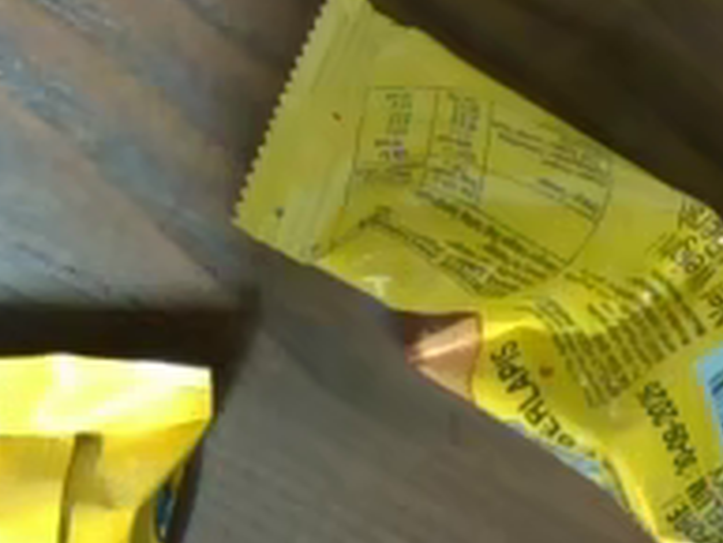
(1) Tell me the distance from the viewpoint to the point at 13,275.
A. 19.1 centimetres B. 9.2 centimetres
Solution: A
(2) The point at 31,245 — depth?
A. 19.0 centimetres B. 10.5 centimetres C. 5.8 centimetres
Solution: A
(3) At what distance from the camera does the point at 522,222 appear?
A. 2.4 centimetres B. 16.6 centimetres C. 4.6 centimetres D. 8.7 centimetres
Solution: B
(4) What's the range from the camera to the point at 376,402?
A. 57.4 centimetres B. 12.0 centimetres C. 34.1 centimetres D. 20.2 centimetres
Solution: D
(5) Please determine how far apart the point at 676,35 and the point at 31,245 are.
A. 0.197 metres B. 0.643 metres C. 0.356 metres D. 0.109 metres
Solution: D
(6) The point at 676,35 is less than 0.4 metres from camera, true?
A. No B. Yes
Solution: B
